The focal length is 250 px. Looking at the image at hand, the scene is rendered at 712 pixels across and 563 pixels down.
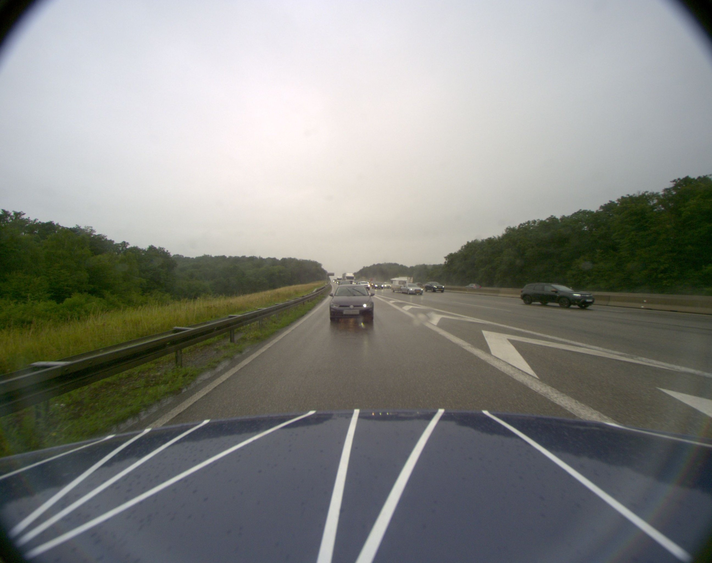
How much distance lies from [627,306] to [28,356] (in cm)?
2940

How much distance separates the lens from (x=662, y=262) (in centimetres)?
4574

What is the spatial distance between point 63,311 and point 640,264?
262 feet

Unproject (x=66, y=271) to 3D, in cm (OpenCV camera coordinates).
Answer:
(-3638, -163, 3130)

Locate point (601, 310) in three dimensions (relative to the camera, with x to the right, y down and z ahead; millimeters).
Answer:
(15370, 1668, 15761)

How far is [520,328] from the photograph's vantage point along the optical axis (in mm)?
8691

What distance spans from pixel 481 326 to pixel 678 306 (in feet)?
54.8

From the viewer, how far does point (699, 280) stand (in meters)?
42.1

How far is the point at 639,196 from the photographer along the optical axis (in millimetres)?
55265

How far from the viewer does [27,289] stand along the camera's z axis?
20821 mm

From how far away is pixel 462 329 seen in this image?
8514 mm

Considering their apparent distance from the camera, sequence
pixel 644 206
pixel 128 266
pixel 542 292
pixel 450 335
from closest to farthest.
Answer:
pixel 450 335 < pixel 542 292 < pixel 128 266 < pixel 644 206

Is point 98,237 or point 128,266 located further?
point 98,237

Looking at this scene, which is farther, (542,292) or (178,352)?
(542,292)

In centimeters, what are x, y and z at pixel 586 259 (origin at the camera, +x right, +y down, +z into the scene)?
(5521, -596, 6020)

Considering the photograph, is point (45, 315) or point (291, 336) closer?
point (291, 336)

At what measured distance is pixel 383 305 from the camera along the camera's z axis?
17.1 metres

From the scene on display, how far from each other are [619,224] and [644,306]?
57414 millimetres

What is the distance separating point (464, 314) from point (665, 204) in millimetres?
71859

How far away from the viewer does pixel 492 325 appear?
364 inches

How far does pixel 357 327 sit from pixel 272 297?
1657cm

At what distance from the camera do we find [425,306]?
52.1ft

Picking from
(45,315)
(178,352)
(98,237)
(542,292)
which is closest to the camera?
(178,352)
